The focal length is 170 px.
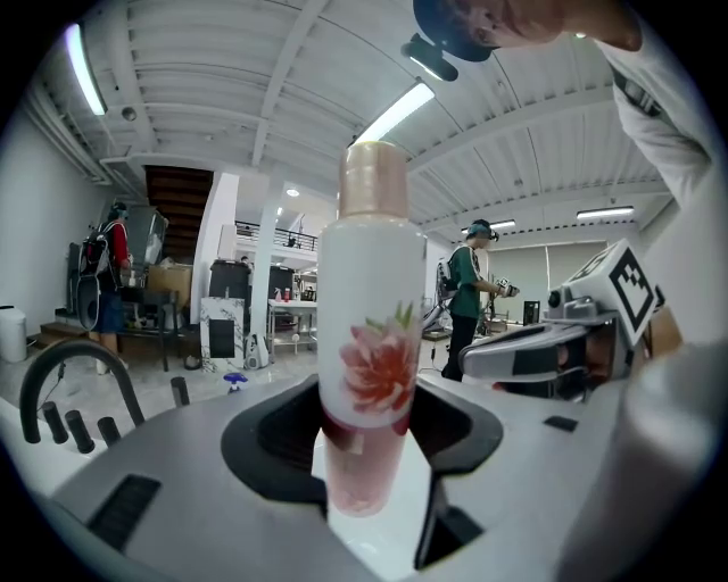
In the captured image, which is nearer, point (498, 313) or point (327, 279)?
point (327, 279)

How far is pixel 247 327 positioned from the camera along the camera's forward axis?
2.359 metres

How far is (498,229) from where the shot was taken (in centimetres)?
374.8

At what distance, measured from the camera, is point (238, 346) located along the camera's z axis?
1666 mm

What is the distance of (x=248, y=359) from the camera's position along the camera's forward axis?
1.745 m

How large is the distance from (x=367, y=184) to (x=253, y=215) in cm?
835.2

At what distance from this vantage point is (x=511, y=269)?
3866mm

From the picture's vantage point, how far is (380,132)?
54.00 inches

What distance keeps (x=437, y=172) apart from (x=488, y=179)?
2.857ft

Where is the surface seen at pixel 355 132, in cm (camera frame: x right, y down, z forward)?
(-9.0, -197.3, 168.9)

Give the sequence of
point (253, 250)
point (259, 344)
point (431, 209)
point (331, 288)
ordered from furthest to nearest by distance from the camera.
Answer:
point (253, 250)
point (431, 209)
point (259, 344)
point (331, 288)

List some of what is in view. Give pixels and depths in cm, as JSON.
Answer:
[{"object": "white bottle", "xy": [366, 376], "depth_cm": 5.7}]

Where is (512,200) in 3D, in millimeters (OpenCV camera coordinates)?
(2855, -1735, 2452)

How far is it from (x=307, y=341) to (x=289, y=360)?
0.381m

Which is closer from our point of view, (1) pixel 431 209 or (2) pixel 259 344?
(2) pixel 259 344

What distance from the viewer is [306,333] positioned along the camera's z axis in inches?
106.61

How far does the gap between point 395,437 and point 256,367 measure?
2.343 m

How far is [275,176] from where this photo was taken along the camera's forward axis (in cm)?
221.4
